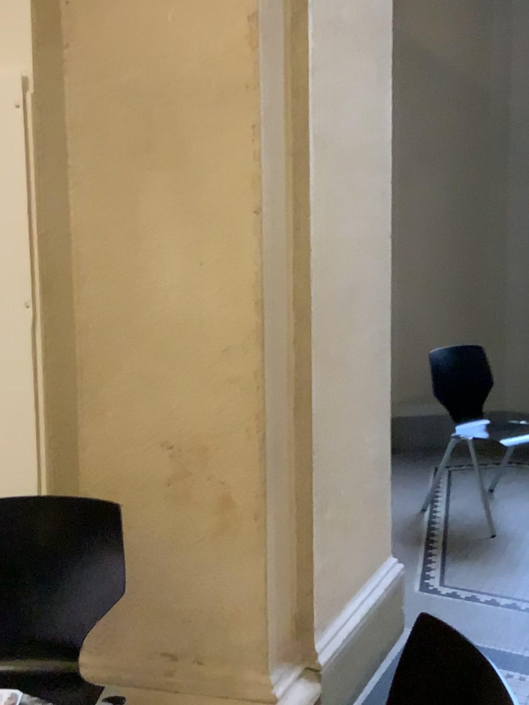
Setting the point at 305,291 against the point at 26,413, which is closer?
the point at 305,291

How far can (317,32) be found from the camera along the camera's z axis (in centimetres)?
230

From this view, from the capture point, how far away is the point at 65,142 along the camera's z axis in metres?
2.28

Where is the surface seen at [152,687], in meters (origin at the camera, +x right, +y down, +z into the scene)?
(-0.31, 0.93, 2.42)

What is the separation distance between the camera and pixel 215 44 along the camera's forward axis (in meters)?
2.12

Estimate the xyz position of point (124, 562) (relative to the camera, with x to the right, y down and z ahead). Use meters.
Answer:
(-0.39, 0.58, 2.42)

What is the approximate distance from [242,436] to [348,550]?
2.42 feet

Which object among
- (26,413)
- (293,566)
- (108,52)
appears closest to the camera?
(108,52)

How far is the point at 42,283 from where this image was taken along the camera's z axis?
249cm

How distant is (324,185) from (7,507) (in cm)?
122

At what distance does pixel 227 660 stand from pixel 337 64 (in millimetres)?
1727

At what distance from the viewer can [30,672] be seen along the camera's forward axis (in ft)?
6.95

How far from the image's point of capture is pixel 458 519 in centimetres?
412

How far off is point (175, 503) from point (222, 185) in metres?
0.88

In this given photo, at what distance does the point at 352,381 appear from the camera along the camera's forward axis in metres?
2.69

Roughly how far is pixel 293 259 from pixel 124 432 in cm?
67

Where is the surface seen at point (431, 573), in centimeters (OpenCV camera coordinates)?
(70, 93, 357)

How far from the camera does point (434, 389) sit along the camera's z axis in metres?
4.42

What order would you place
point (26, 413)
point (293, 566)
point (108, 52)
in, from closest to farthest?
1. point (108, 52)
2. point (293, 566)
3. point (26, 413)

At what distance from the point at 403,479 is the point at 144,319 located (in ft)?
9.26

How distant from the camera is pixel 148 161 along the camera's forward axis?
2.22 m

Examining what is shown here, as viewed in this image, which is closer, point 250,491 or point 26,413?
point 250,491
